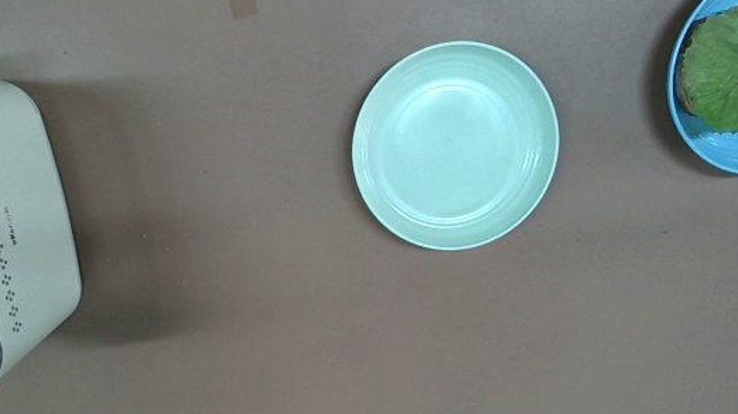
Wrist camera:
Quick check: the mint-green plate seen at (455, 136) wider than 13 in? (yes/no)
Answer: no
